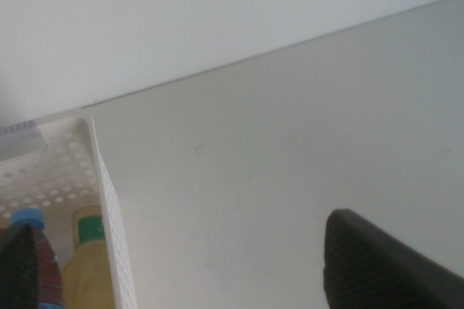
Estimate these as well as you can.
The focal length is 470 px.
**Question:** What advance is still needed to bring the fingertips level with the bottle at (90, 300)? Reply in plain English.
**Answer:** 239 millimetres.

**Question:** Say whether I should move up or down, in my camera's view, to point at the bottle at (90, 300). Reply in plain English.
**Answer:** Down from the camera's view.

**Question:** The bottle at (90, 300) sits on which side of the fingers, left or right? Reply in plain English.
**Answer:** Left, I think.

